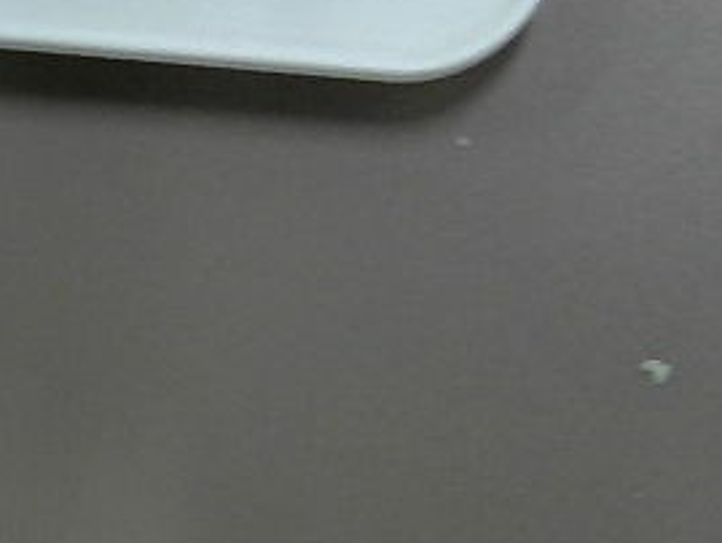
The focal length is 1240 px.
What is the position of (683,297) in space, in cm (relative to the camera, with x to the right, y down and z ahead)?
(7.3, 0.6, 28.6)

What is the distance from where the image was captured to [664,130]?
0.965ft

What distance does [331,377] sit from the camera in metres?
0.292

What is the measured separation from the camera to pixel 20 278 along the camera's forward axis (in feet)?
1.003

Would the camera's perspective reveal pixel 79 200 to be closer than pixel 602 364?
No

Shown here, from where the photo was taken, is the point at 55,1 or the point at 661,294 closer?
the point at 661,294

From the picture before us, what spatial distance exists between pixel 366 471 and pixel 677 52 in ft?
0.403

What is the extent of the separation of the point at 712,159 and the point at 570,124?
0.033 meters

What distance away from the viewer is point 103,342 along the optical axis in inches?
11.81

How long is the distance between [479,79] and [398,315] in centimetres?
6.1

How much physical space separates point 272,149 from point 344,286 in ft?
0.128

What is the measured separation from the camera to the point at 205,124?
1.011 ft

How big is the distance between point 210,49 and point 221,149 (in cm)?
2.4

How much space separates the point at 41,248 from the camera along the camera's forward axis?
30.7cm

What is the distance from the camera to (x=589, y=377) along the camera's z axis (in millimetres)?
285

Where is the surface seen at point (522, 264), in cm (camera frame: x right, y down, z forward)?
(3.7, -0.2, 29.2)

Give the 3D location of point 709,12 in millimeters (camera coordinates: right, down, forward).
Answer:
(82, -61, 298)

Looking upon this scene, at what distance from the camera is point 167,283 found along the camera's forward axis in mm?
301

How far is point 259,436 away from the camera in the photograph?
0.291 meters

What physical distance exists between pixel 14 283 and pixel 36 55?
2.37 inches
